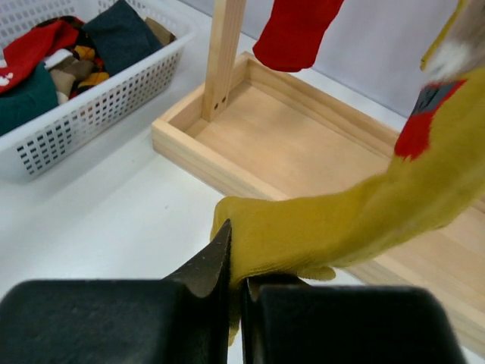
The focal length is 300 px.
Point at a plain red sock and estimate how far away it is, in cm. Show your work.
Location: (286, 47)
Opposite edges: (270, 17), (320, 40)
Apparent size = √((320 - 270)² + (40 - 17)²) = 55 px
Real size ≈ 5.8 cm
Depth = focal length · real size / apparent size = 300 · 5.8 / 55 = 31.6 cm
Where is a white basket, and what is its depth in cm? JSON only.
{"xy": [32, 148], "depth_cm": 30.9}
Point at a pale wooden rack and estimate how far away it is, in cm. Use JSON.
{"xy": [255, 132], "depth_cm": 46.9}
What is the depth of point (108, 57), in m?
0.447
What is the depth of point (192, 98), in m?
0.417
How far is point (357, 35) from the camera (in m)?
0.549
